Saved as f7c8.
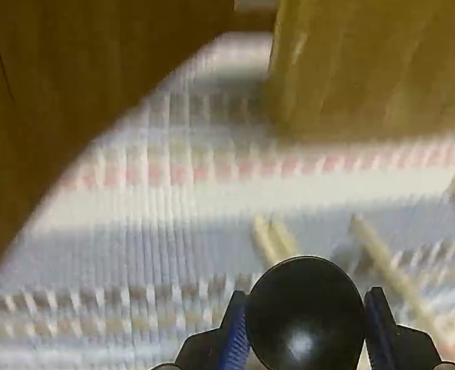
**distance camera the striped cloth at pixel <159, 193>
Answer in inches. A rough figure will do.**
approx. 8 inches

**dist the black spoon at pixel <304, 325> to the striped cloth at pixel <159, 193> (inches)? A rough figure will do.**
approx. 5 inches

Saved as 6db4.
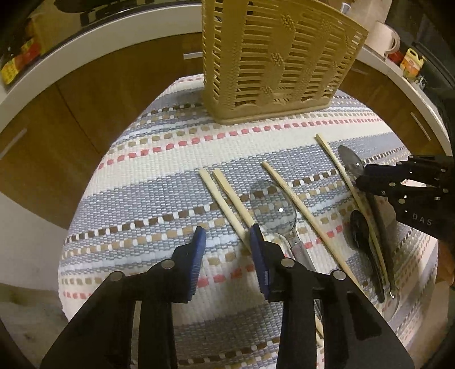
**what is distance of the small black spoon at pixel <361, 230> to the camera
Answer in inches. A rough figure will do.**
approx. 5 inches

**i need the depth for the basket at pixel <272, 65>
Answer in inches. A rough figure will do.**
approx. 5 inches

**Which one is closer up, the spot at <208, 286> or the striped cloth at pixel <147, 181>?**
the spot at <208, 286>

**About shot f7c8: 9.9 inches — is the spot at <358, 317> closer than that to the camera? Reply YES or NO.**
YES

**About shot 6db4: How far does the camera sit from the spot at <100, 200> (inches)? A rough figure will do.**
approx. 5 inches

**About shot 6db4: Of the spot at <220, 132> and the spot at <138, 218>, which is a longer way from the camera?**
the spot at <220, 132>

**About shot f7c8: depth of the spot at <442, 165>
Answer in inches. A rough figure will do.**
approx. 9 inches

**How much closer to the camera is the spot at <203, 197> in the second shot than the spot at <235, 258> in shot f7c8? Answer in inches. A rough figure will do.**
2 inches

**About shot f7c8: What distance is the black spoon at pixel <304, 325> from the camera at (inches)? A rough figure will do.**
approx. 4 inches

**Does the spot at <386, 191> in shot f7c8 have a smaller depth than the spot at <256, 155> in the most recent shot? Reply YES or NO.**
NO

